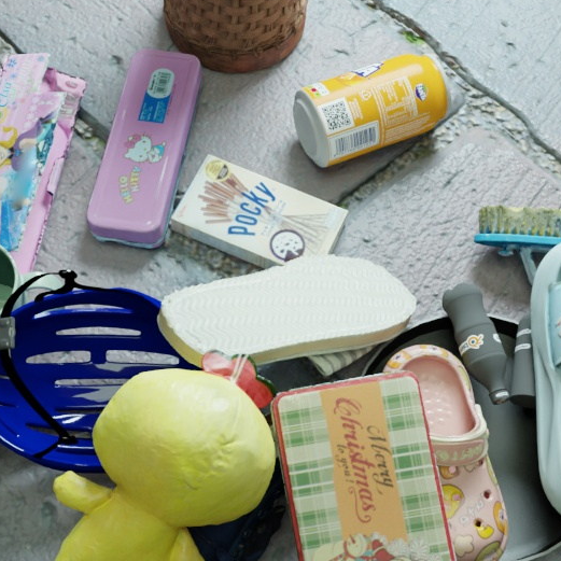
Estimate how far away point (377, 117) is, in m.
0.928
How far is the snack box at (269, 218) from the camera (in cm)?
94.0
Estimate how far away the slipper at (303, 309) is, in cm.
82.4
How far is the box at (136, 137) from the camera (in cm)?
96.4
